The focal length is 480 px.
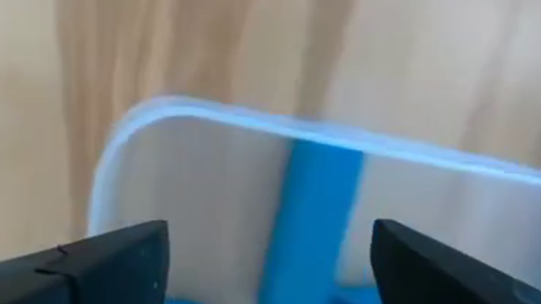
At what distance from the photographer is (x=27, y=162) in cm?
15.5

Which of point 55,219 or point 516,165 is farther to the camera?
point 516,165

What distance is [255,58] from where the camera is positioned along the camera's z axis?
17.1 centimetres

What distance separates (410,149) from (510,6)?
0.068m

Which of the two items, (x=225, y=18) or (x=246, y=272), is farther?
(x=246, y=272)

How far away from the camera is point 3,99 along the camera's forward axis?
0.484 ft

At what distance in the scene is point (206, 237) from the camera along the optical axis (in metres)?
0.183

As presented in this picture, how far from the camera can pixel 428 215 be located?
213 millimetres

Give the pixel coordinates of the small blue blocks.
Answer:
[310, 237]

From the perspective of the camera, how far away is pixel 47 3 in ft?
0.475

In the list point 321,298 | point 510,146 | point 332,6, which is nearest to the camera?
point 332,6

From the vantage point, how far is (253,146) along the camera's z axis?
180mm

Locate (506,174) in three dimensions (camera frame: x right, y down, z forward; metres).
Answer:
(0.104, 0.010, 0.221)

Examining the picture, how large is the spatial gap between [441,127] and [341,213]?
0.057 meters

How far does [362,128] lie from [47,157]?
118mm

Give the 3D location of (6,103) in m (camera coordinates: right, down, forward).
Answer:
(-0.086, -0.016, 0.148)

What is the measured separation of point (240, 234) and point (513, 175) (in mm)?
127

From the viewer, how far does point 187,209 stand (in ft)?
0.583
